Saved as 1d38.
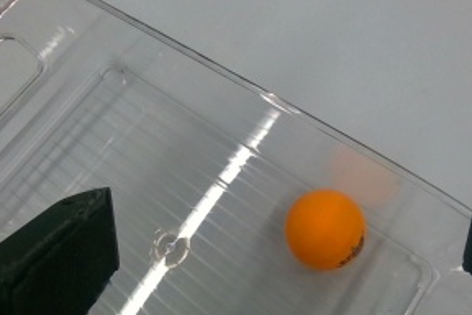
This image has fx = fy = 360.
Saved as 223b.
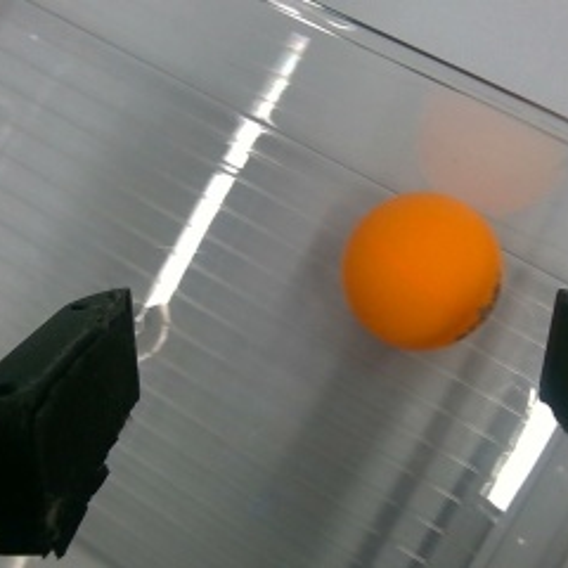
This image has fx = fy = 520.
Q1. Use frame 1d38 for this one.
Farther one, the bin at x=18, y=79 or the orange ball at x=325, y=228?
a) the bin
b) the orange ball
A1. a

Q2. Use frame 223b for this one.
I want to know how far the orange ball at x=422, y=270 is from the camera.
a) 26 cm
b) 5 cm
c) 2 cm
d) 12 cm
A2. d

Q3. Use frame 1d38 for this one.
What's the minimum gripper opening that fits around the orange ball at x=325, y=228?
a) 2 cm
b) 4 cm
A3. b

